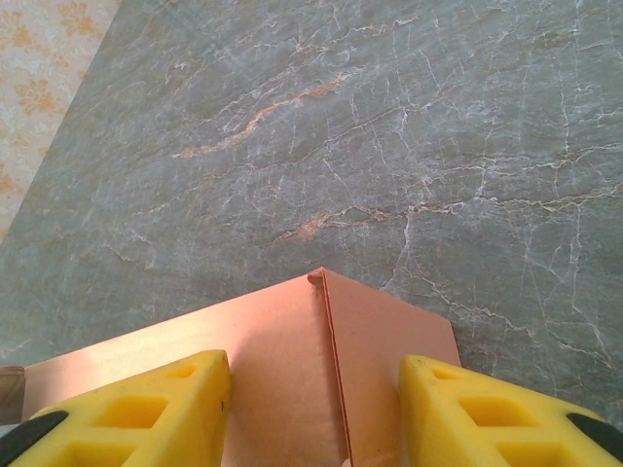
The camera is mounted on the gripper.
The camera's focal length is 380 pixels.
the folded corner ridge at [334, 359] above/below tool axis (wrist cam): up 1.3 centimetres
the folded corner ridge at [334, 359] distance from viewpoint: 8.0 centimetres
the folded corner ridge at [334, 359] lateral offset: right 0.4 centimetres
